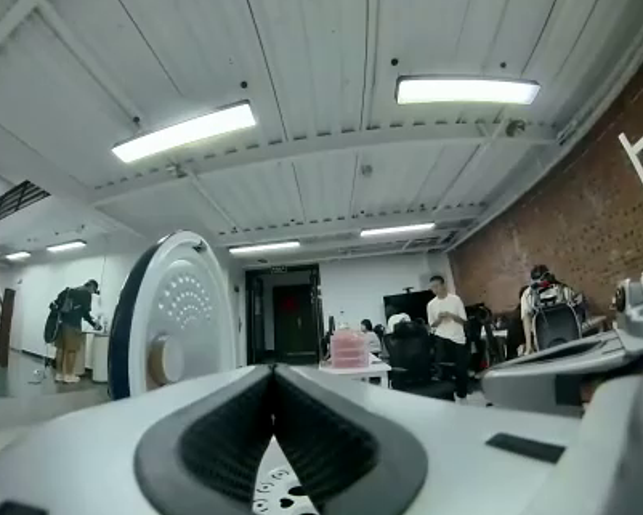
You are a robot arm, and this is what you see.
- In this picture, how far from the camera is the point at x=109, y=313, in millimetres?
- Approx. 2970 millimetres
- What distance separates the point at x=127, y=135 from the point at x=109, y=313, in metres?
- Approx. 2.996 metres
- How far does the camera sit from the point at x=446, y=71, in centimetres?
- Approx. 165.1 centimetres
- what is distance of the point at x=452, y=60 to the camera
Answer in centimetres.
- Approx. 154.6 centimetres
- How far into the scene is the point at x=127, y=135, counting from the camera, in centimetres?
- Approx. 167.2 centimetres
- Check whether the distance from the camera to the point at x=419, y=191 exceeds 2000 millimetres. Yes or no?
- Yes
